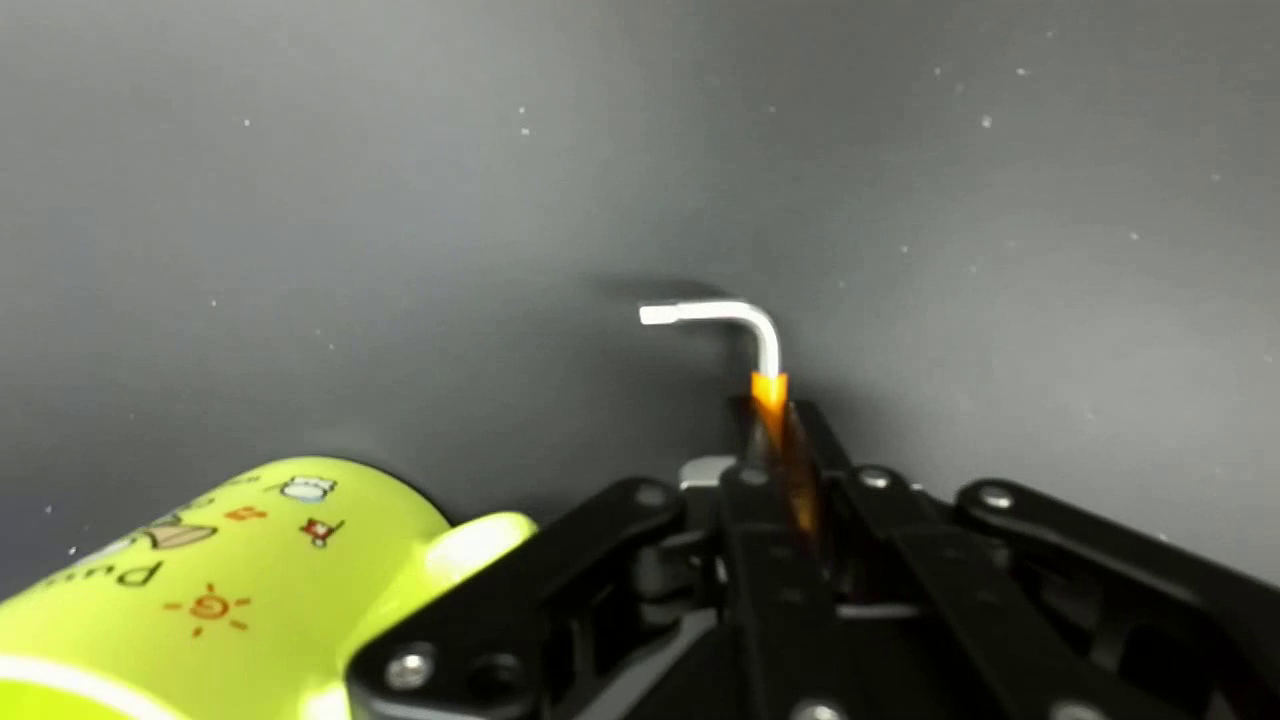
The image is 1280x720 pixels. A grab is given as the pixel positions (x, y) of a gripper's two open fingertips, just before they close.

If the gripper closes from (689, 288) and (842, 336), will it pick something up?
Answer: No

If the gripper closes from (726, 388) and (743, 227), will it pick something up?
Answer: Yes

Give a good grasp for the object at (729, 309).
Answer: [[720, 253], [720, 366]]

